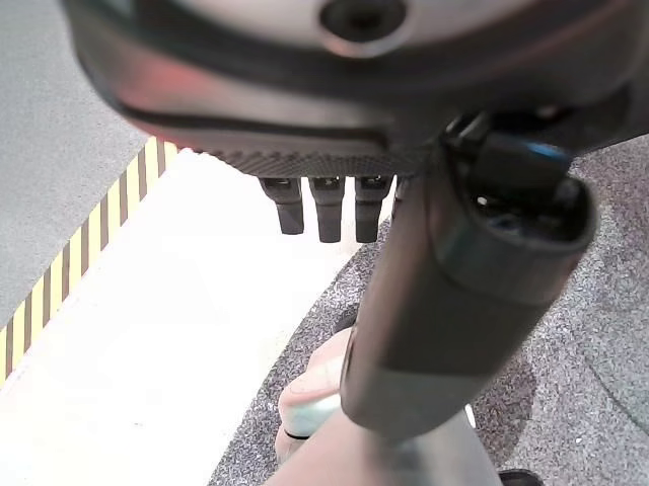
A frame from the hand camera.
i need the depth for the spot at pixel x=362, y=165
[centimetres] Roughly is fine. 8 centimetres
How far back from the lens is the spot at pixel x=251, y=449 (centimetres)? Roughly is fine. 49 centimetres
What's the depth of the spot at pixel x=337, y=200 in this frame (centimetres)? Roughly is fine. 17 centimetres
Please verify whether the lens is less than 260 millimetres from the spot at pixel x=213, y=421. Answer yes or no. No
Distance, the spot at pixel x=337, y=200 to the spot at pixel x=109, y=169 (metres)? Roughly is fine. 0.70 metres
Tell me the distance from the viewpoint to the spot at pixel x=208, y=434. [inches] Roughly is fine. 20 inches
